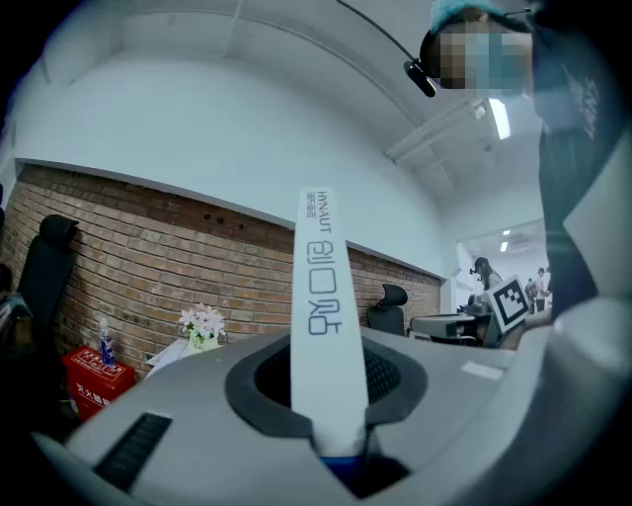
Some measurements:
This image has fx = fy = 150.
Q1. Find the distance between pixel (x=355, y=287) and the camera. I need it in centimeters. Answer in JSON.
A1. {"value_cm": 111.1}

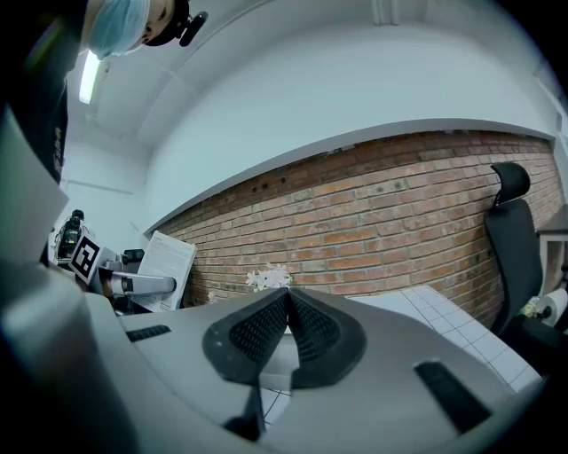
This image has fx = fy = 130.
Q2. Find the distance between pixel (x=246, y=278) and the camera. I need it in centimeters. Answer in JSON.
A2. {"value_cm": 77.7}

